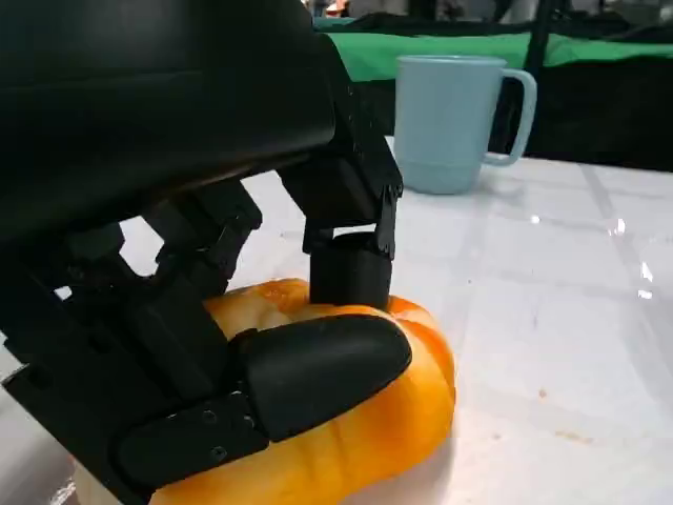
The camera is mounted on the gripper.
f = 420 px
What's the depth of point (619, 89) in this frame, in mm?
609 millimetres.
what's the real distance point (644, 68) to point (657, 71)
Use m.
0.018 metres.
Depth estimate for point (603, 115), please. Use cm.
63.1 centimetres.
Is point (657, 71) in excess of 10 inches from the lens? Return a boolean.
True
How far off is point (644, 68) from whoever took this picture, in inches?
23.3 inches.
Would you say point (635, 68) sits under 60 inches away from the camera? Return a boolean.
True
